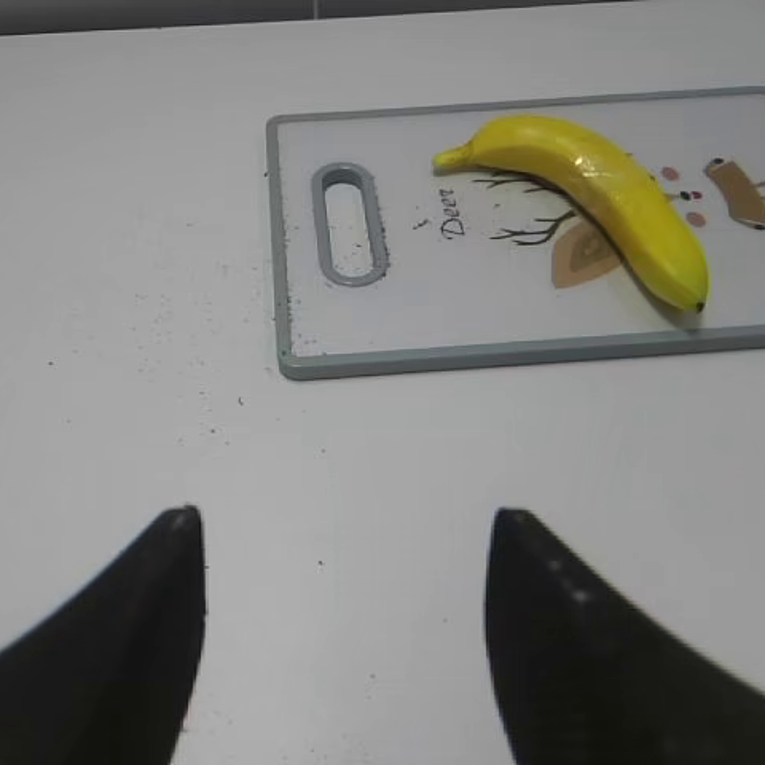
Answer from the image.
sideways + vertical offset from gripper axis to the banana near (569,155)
right: 13.6 cm and up: 2.4 cm
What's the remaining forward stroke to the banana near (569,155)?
37.6 cm
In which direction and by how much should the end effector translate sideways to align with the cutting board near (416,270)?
right: 4.6 cm
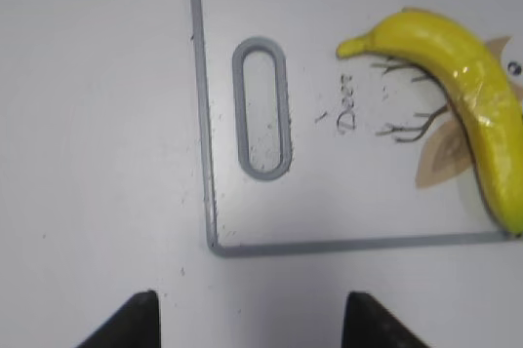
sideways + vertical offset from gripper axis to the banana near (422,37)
right: 11.6 cm and up: 6.3 cm
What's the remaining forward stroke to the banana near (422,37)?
24.2 cm
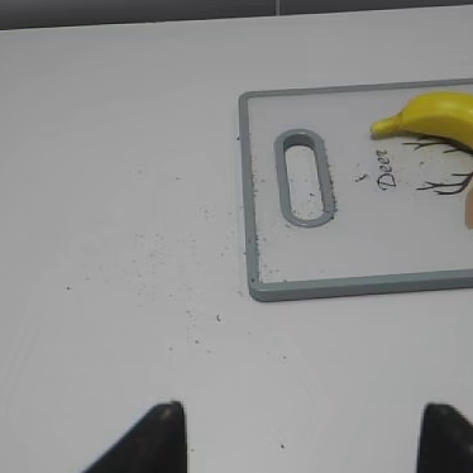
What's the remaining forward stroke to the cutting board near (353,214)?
34.3 cm
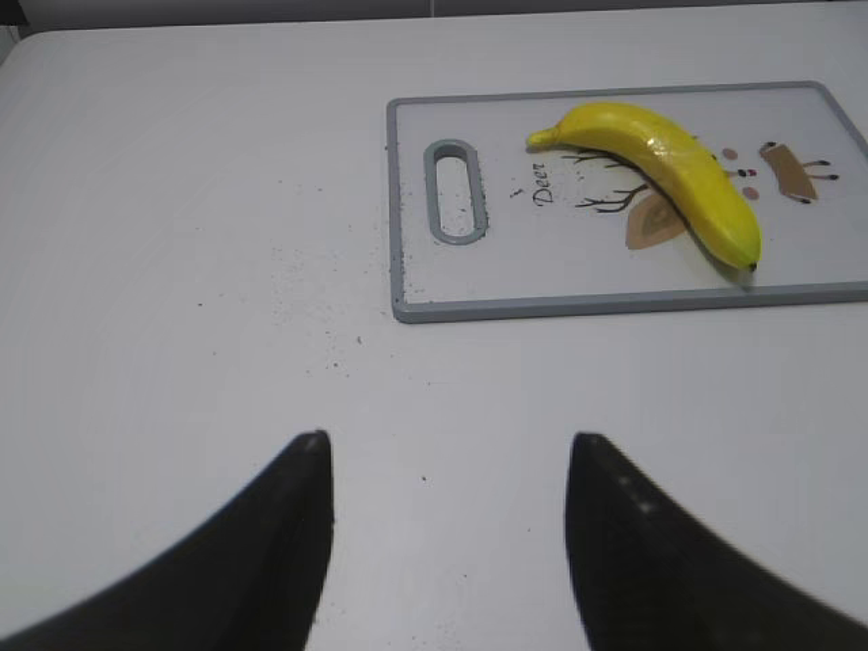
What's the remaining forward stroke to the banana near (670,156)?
35.6 cm
